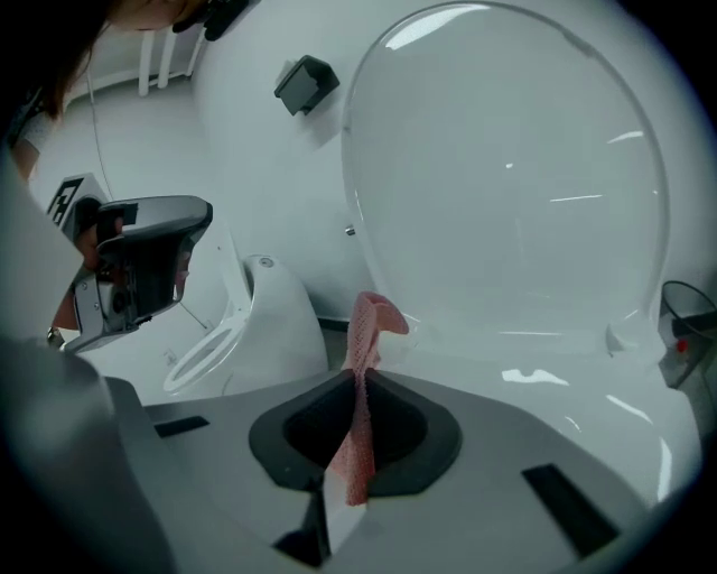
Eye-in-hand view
Operator: As seen in the photo, which lies farther from the camera: the surface at (213, 325) or the surface at (476, 272)?
Robot: surface at (213, 325)
Operator: Could you figure out which of the surface at (227, 242) and the pink cloth at pixel (364, 335) is farther away?
Robot: surface at (227, 242)
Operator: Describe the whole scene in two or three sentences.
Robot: A gripper holds a pink cloth in front of a white toilet with its lid raised, in a room with pale walls. To the left, another white toilet-like fixture stands in the background, and a person's hand holds a second gripper-like device. A small dark fixture is mounted on the wall.
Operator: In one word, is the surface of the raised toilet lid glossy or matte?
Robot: Glossy
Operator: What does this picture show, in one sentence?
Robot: A fisheye view from a gripper holding a pink cloth beside a white toilet with its lid up.
